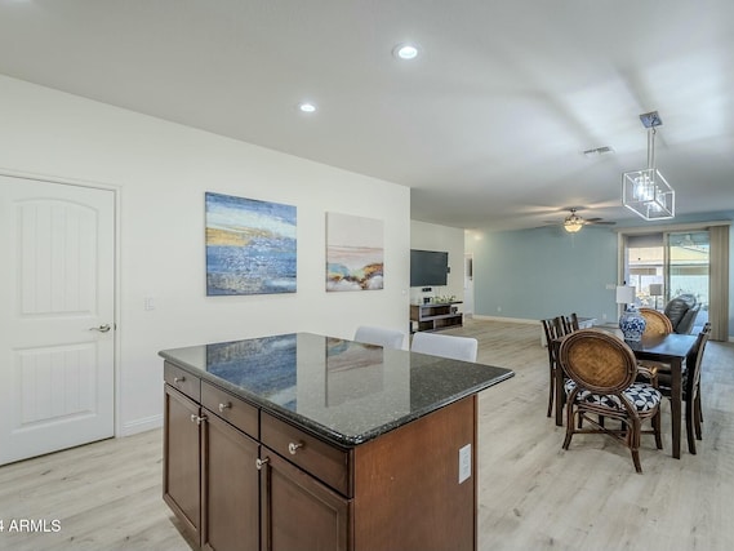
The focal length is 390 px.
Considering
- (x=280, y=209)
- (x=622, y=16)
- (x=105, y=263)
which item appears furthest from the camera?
(x=280, y=209)

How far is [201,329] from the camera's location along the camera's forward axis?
3.54 m

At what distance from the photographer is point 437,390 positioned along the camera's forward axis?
1365 millimetres

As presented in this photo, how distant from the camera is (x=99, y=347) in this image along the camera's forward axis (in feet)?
9.96

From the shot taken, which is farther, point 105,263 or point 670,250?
point 670,250

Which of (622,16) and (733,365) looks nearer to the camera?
(622,16)

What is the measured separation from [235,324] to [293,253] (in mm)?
939

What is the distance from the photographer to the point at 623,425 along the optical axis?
3.06 meters

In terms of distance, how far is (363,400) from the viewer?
4.19ft

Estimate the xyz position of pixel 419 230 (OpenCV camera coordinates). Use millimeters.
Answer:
(1256, -1065, 9124)

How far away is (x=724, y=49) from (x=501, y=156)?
2.07 m

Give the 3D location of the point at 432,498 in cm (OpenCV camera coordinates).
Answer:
(22, 75, 130)

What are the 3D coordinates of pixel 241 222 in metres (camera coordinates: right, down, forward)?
(-1.19, -0.51, 3.76)

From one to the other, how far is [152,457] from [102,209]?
1.87 m

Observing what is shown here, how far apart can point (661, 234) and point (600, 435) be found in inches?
276

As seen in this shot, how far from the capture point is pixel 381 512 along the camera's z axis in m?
1.12

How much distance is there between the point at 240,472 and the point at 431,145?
3273 millimetres

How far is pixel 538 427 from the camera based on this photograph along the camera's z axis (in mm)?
3206

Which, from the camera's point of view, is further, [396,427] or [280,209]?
[280,209]

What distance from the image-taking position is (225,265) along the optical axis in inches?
143

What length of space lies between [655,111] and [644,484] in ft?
8.68

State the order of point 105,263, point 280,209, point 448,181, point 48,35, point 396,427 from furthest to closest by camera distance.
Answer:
point 448,181 → point 280,209 → point 105,263 → point 48,35 → point 396,427

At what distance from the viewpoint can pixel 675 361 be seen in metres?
2.66
